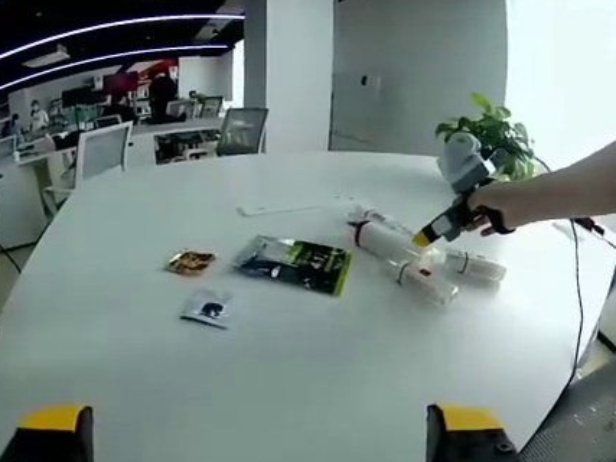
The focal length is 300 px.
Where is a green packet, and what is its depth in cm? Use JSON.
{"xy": [295, 263], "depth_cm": 43.6}
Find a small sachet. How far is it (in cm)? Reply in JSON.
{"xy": [211, 308], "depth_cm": 35.6}
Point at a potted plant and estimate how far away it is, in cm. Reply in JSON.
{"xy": [492, 127], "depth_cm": 71.9}
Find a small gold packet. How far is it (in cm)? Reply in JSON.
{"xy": [186, 262], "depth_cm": 44.3}
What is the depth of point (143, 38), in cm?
415.0
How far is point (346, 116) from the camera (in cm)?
336.5
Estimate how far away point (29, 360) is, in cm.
26.6
